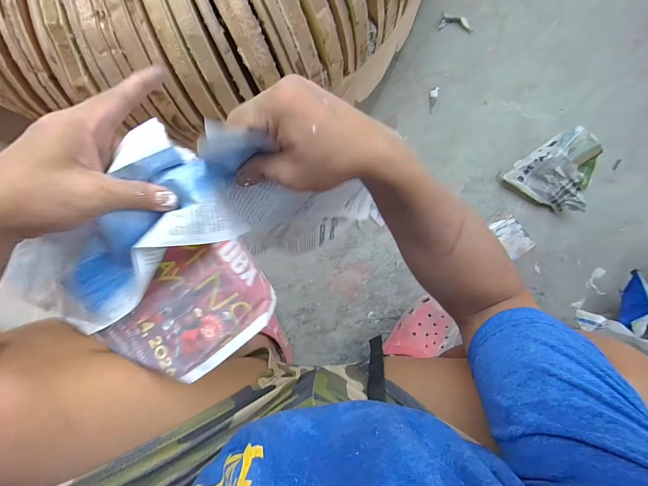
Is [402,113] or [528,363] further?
[402,113]

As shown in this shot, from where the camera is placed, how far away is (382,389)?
1.318 feet

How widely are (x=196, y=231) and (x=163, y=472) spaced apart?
0.243 meters

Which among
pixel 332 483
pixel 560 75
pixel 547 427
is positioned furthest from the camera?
pixel 560 75

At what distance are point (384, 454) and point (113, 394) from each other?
237 millimetres

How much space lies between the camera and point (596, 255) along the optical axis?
2.094 ft

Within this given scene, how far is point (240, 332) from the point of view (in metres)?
0.278

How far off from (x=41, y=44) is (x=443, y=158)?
1.965ft

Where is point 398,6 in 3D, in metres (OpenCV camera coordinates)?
(0.092, -0.295, 0.386)

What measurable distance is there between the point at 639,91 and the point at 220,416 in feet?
2.854

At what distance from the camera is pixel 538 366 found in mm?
231

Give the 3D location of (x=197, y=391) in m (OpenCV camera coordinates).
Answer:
(-0.138, 0.163, 0.345)

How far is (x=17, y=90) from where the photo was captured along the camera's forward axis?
1.142 ft

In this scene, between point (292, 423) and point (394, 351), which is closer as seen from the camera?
point (292, 423)

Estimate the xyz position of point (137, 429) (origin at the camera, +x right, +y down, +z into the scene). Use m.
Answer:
(-0.171, 0.170, 0.288)

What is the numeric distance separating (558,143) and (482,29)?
0.257 metres

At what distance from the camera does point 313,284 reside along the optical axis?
634 millimetres

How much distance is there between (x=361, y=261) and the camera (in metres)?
0.630

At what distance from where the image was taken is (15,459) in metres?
0.222

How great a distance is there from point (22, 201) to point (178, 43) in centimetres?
21.2

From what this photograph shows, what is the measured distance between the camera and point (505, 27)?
58.5 centimetres

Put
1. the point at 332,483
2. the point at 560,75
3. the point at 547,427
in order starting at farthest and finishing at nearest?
1. the point at 560,75
2. the point at 332,483
3. the point at 547,427
